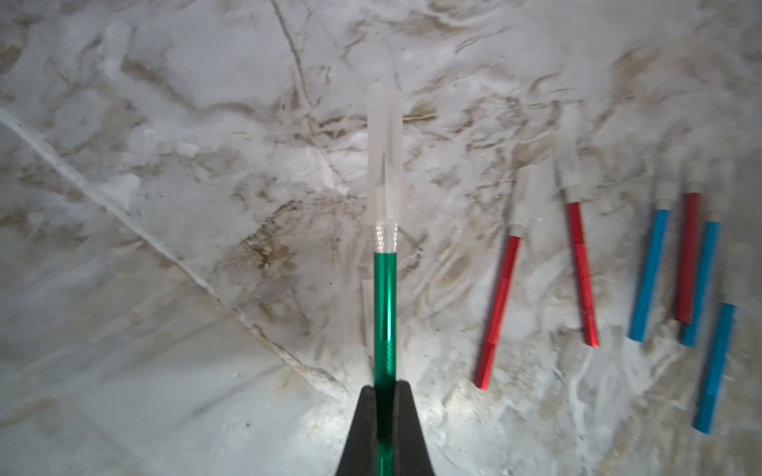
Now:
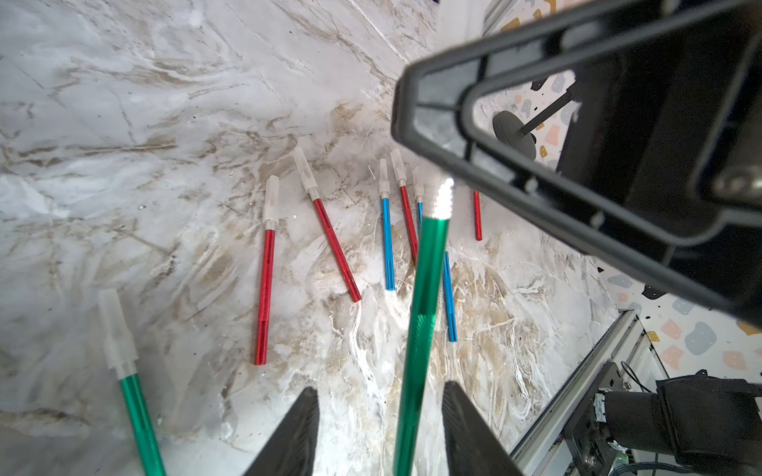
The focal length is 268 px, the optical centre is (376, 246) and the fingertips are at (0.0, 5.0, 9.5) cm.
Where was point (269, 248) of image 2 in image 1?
[512, 259]
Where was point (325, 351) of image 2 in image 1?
[542, 391]
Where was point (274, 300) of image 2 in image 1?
[501, 318]
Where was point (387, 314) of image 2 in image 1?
[621, 369]
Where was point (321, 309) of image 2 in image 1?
[547, 342]
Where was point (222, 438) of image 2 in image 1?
[436, 443]
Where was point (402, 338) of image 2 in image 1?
[631, 404]
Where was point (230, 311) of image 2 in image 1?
[460, 320]
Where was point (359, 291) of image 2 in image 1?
[596, 332]
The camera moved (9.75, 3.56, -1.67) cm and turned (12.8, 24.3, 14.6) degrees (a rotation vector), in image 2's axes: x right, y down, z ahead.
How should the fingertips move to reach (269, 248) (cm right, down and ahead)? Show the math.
In image 1: (512, 259)
Lens distortion: small
Without the rotation = (512, 259) rotated by (-12.8, -24.3, -14.6) degrees = (397, 298)
Shift in x = 397 − 269 = 128 px
Pixels from centre = 397 − 376 = 21 px
Depth = (focal length × move right − pixels from centre × move ahead) ÷ shift = (268 × 9.75 − 21 × (-1.67)) ÷ 128 = (2613 − (-35.07)) ÷ 128 = 2648.07 ÷ 128 = 20.7 cm
Right of the camera = (x − centre x) × depth ÷ focal length = (269 − 376) × 20.7 ÷ 268 = -8.3 cm
Down from the camera = (y − centre y) × depth ÷ focal length = (248 − 246) × 20.7 ÷ 268 = 0.2 cm
From the fingertips = (right, down, depth) − fingertips = (-8.3, 0.2, 20.7) − (0.0, 5.0, 9.5) = (-8.3, -4.8, 11.2) cm
Is that point where the fingertips would close? no
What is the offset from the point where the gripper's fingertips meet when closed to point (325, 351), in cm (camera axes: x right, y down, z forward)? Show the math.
In image 1: (542, 391)
Lens distortion: small
Without the rotation = (542, 391) rotated by (-12.8, -24.3, -14.6) degrees = (458, 410)
Shift in x = 458 − 325 = 133 px
Pixels from centre = 458 − 376 = 82 px
Depth = (focal length × move right − pixels from centre × move ahead) ÷ shift = (268 × 9.75 − 82 × (-1.67)) ÷ 133 = (2613 − (-136.94)) ÷ 133 = 2749.94 ÷ 133 = 20.7 cm
Right of the camera ≈ -3.9 cm
Down from the camera ≈ 7.6 cm
From the fingertips = (right, down, depth) − fingertips = (-3.9, 7.6, 20.7) − (0.0, 5.0, 9.5) = (-3.9, 2.6, 11.2) cm
Is that point where the fingertips would close? no
